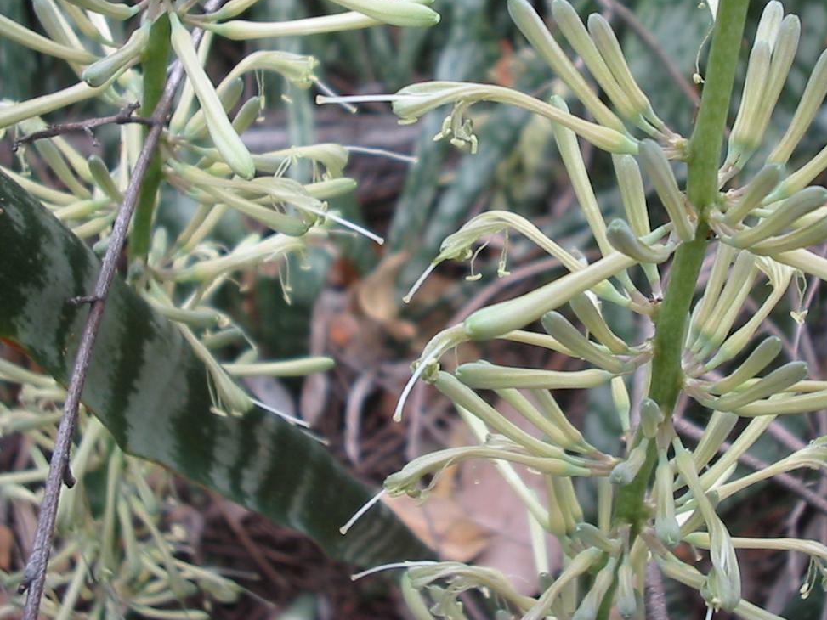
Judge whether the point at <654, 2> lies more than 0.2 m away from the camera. Yep
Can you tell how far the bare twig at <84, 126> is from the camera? Seen from the camera, the bare twig at <84, 126> lies at a depth of 0.260 m.
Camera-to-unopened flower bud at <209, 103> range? The scene depth at the unopened flower bud at <209, 103> is 0.249 m.
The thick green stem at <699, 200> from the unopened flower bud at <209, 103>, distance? From the thick green stem at <699, 200> to the unopened flower bud at <209, 103> it is 0.078 m.
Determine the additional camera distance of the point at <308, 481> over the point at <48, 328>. The front-to-back separation from the point at <48, 328> back to the point at <308, 481> is 0.045 m.
